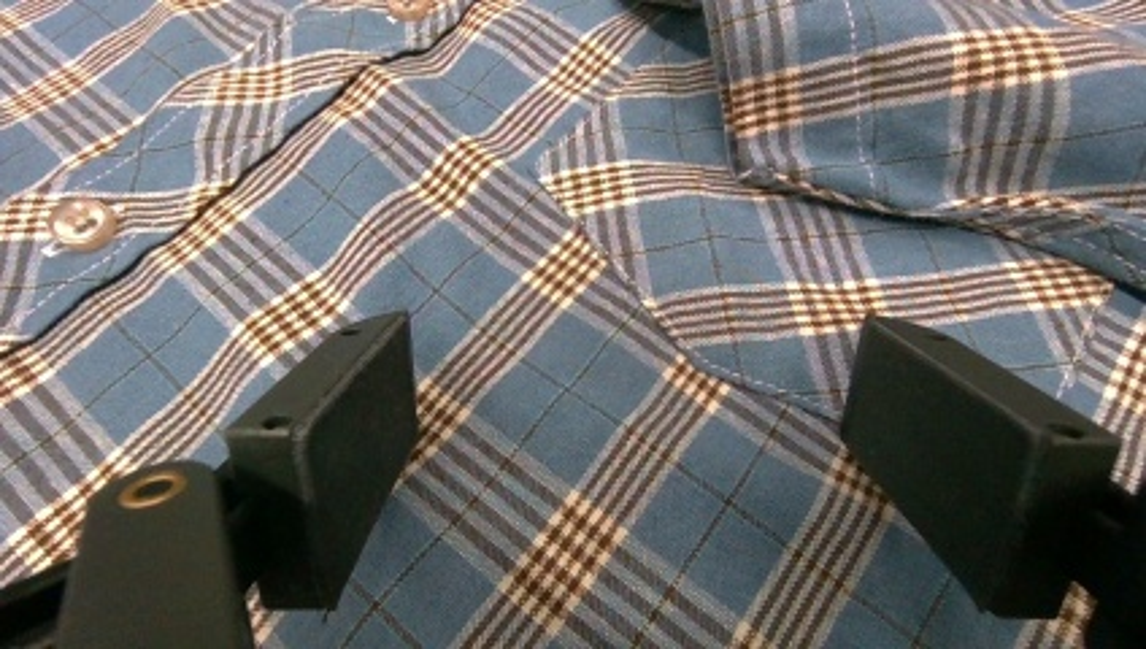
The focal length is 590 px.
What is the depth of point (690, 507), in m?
0.10
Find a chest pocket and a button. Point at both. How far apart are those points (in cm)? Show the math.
Chest pocket: at (814, 285), depth ≈ 11.6 cm
Button: at (85, 223), depth ≈ 11.9 cm
Gap in the image plane ≈ 14.8 cm
Depth gap = 11.9 − 11.6 = 0.3 cm
Distance = √(gap in the image plane² + depth gap²) = √(14.8² + 0.3²) = 14.8 cm
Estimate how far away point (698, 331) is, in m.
0.11
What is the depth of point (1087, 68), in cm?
11.3
